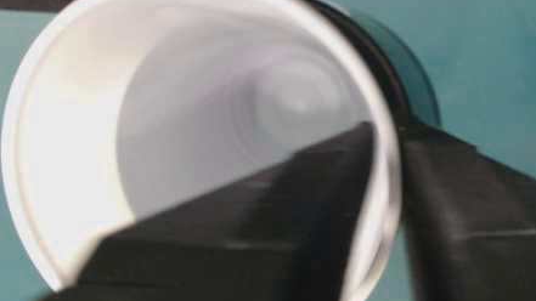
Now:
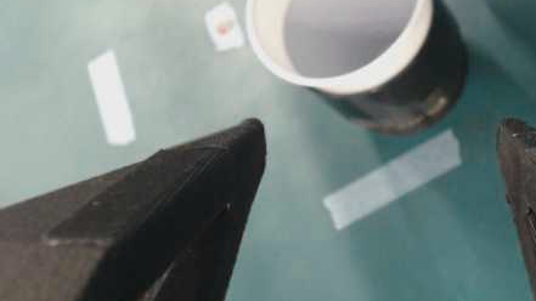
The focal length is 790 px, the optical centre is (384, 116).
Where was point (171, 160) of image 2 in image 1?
on the gripper
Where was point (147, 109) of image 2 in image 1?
out of view
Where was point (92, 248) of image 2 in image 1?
on the gripper
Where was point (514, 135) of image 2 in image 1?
on the gripper
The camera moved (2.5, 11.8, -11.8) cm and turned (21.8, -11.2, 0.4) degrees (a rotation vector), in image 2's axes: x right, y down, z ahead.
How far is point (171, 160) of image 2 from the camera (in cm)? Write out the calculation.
Same point in image 1: it moves with the camera, so can't triangulate
Estimated depth ≈ 12.3 cm
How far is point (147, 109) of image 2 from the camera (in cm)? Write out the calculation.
Same point in image 1: out of view, so can't triangulate
Estimated depth ≈ 44.2 cm
